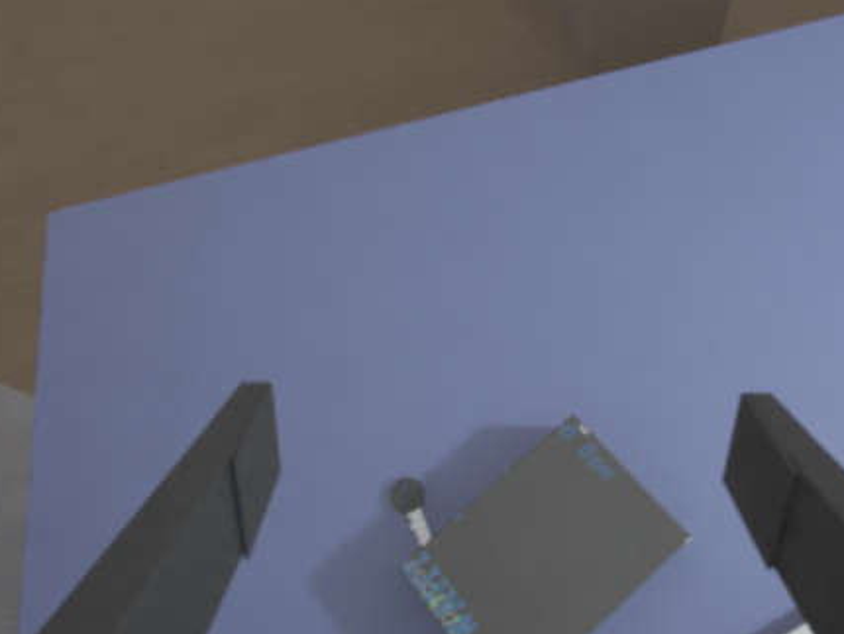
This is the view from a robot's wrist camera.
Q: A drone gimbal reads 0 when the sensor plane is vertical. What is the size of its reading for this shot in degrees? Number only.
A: 64
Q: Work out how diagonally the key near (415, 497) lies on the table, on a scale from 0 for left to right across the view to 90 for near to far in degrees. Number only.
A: 60
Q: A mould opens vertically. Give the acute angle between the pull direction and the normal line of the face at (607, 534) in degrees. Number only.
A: 0
